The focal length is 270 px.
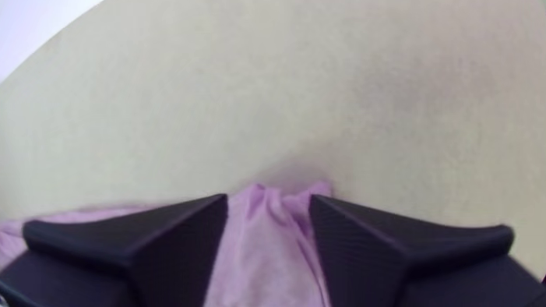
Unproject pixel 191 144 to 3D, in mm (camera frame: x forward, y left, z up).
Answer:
(209, 65, 7)

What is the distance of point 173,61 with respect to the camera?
21.6cm

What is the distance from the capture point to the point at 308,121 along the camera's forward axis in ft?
0.633

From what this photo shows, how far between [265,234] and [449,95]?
177mm

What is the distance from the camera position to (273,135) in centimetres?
19.7

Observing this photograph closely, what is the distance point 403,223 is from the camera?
65mm

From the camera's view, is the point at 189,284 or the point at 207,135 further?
the point at 207,135

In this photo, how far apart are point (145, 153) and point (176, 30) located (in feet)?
0.378

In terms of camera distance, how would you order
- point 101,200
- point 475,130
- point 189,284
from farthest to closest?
point 101,200
point 475,130
point 189,284

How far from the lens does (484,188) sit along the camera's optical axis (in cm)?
16.5

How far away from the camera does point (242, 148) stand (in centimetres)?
20.1

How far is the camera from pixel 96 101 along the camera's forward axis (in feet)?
0.763

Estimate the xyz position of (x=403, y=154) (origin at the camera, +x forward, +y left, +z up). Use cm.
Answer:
(17.9, -9.5, -0.2)

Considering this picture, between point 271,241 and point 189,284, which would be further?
point 271,241

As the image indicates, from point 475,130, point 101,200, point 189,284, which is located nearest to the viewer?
point 189,284

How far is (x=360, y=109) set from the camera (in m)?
0.186

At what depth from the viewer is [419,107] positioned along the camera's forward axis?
17.7 cm

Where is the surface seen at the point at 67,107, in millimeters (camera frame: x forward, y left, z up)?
(243, 242, 48)

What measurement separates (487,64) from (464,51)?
0.027 meters

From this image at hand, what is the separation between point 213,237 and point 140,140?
15.9cm

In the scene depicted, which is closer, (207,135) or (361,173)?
(361,173)

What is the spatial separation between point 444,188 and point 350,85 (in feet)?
0.354
